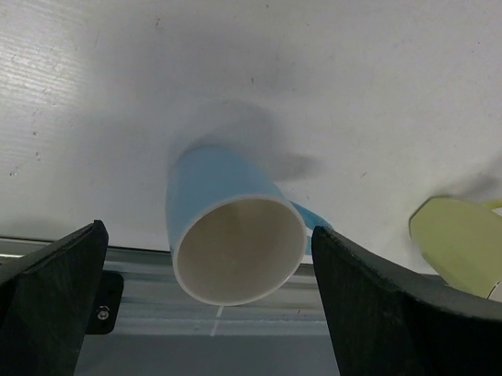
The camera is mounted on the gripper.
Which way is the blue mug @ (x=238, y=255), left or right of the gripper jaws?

Pretty sure it's right.

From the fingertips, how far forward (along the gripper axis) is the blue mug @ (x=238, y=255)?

43 mm or so.

